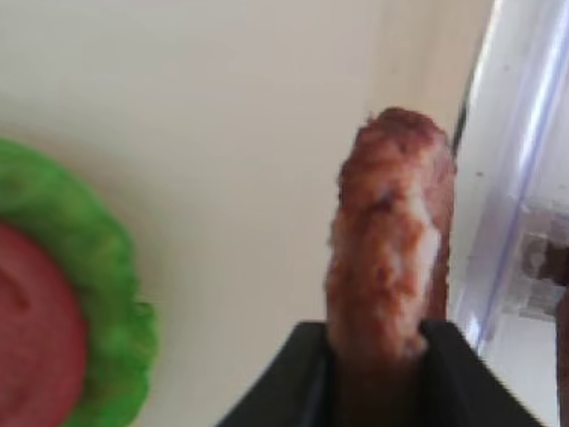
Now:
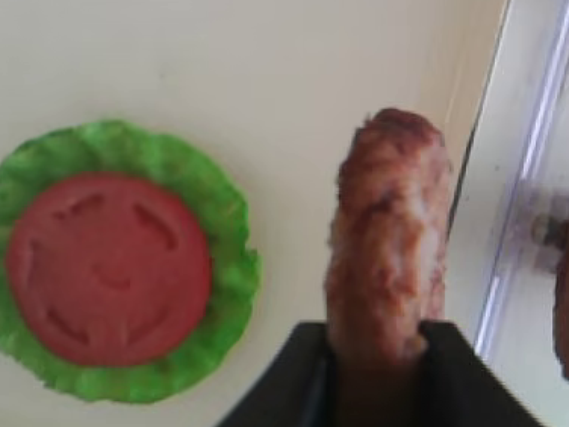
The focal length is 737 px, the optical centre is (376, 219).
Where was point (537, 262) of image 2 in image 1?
[531, 301]
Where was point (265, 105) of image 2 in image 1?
[151, 86]
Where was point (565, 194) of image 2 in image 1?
[568, 212]
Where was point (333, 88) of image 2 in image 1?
[250, 63]
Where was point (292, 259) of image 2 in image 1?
[203, 297]
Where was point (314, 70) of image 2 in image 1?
[220, 36]
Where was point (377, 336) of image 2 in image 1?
moved
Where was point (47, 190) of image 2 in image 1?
out of view
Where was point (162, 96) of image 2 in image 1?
out of view
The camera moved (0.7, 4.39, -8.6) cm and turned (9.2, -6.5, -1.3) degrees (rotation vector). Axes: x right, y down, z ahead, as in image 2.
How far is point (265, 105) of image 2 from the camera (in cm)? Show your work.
In image 1: (151, 86)
Lens distortion: small
Without the rotation = (151, 86) rotated by (-9.2, 6.5, 1.3) degrees = (244, 204)
Disparity in y = 204 - 105 = 99 px
Pixels from centre = 204 - 219 = -15 px
Depth = (focal length · move down - pixels from centre · move ahead) / disparity = (737 · 4.39 - (-15) · (-8.6)) / 99 = (3235.43 - 129) / 99 = 3106.43 / 99 = 31.4 cm
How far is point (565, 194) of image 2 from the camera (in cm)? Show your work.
In image 1: (568, 212)
Lens distortion: small
Without the rotation = (568, 212) rotated by (-9.2, 6.5, 1.3) degrees = (662, 339)
Disparity in y = 339 - 194 = 145 px
Pixels from centre = 339 - 219 = 120 px
Depth = (focal length · move down - pixels from centre · move ahead) / disparity = (737 · 4.39 - 120 · (-8.6)) / 145 = (3235.43 - (-1032)) / 145 = 4267.43 / 145 = 29.4 cm
